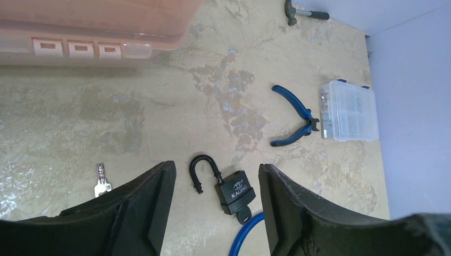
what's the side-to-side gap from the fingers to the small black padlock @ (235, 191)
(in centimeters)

Around 1.9 centimeters to the right.

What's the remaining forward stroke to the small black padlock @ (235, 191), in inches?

Around 3.2 inches to go.

